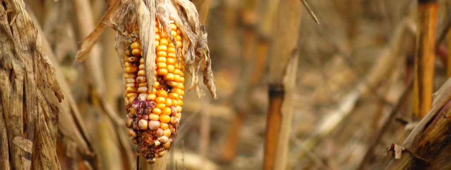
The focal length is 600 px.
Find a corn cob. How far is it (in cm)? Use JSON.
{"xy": [157, 100], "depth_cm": 53.4}
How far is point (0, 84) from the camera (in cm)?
59.3
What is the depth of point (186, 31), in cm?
56.0
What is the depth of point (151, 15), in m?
0.539
